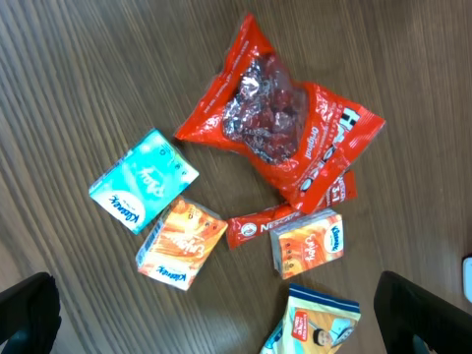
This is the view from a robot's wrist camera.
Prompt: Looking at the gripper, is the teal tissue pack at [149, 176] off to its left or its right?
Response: left

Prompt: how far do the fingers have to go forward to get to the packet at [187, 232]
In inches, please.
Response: 6.1 inches

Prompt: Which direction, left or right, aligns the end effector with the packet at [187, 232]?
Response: left

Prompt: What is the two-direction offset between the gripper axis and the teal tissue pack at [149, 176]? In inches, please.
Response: 2.1 inches left, 1.5 inches down

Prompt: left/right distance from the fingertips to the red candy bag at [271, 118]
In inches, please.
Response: 1.8 inches right

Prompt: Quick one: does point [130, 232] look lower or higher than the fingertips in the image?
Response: higher

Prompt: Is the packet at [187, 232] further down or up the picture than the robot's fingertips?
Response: up

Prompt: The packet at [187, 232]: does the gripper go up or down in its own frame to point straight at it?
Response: down

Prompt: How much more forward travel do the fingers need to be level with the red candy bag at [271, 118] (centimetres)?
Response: 18.9 centimetres

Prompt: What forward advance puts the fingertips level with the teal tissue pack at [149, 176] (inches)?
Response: 6.1 inches

